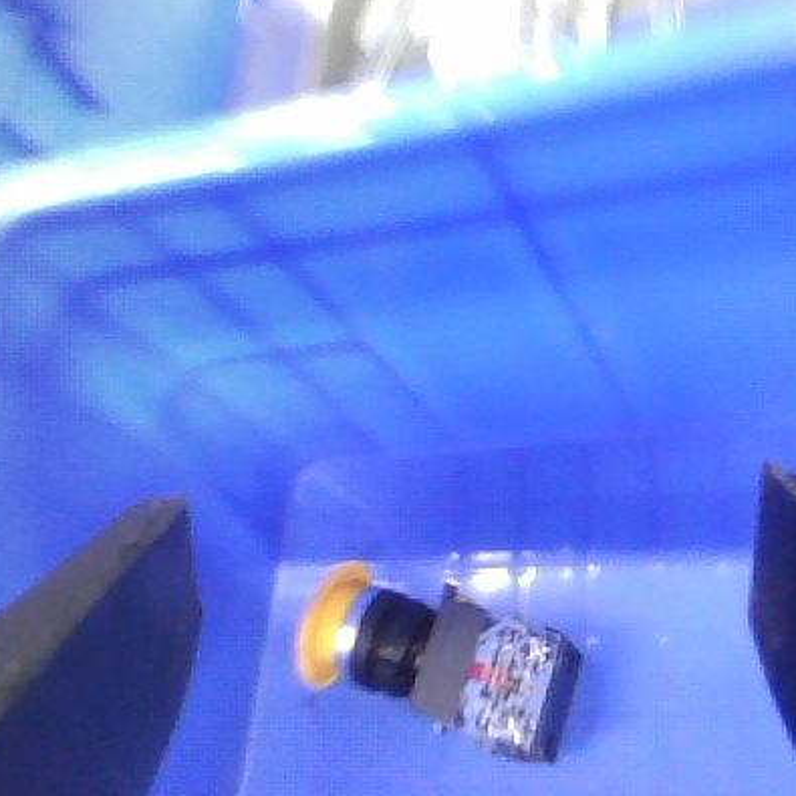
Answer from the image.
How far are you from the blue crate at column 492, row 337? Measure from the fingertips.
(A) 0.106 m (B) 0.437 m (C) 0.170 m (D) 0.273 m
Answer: C
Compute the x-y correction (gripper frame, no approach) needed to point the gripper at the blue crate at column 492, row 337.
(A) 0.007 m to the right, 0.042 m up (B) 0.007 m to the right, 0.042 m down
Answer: B
